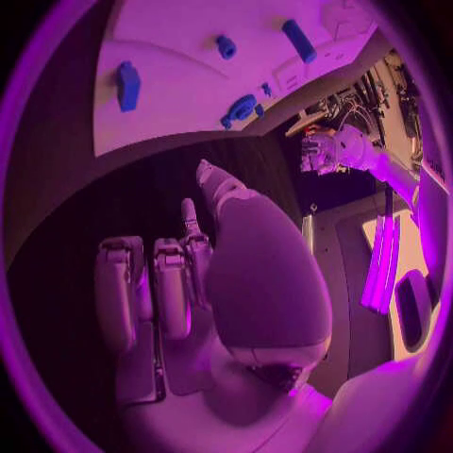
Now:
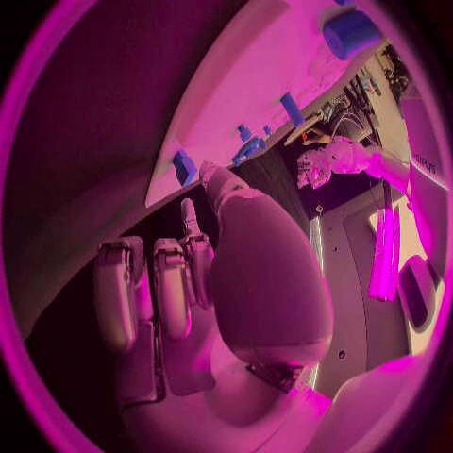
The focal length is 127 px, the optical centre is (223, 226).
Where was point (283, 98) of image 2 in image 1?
[288, 25]
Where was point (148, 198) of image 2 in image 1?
[96, 142]
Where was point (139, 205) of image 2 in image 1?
[86, 152]
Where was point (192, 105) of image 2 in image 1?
out of view
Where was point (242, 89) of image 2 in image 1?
out of view
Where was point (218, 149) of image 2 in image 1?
[196, 87]
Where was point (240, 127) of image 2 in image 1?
[219, 39]
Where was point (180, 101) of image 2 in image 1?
out of view
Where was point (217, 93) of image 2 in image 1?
out of view
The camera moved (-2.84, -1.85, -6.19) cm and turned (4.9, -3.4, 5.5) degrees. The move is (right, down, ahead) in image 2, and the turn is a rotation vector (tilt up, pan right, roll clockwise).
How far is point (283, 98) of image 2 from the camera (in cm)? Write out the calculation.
Match in image 1: (288, 25)
Lens distortion: too large to triangulate
Depth ≈ 11.8 cm
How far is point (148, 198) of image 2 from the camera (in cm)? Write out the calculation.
Match in image 1: (96, 142)
Lens distortion: too large to triangulate
Depth ≈ 15.4 cm
